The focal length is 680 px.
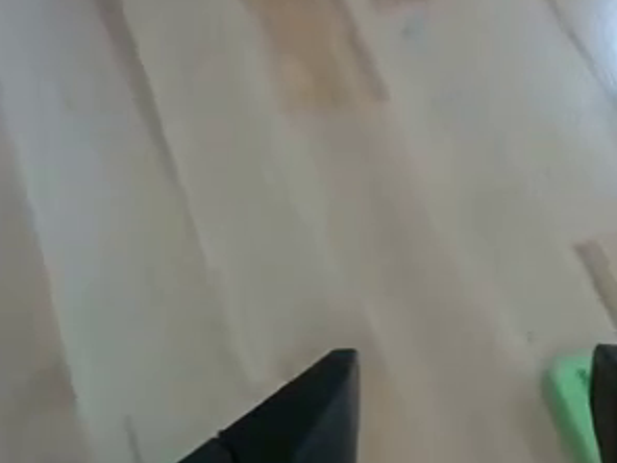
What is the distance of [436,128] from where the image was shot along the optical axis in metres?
0.268

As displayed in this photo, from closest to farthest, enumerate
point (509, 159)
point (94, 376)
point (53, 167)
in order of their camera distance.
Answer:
point (94, 376), point (53, 167), point (509, 159)

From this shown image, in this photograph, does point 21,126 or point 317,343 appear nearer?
point 317,343

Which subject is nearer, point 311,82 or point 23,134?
point 23,134

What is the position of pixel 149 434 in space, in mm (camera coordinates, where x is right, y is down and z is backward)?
(-45, 58, -201)

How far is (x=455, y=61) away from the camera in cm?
28.6

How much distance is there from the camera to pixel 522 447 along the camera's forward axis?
20.9cm

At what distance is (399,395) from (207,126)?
117 millimetres

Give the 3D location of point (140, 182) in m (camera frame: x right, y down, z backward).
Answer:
(-0.054, -0.016, -0.240)

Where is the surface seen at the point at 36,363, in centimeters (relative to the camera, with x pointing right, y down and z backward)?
(-7.7, 3.8, -20.8)

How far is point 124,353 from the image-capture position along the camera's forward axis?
212 millimetres

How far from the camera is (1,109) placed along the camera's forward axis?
247 millimetres

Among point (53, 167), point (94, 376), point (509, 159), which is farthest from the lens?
point (509, 159)

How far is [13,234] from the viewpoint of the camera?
0.742 feet

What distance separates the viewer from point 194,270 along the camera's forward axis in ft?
0.745

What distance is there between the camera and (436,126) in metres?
0.268

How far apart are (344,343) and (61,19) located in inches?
6.25

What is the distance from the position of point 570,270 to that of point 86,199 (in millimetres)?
170

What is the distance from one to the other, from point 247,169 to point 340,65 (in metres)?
0.063

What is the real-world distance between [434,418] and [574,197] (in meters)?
0.110

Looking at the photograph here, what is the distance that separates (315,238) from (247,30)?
0.095m

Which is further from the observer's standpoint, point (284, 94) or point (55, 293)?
point (284, 94)

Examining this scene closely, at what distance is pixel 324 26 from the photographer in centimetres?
28.5
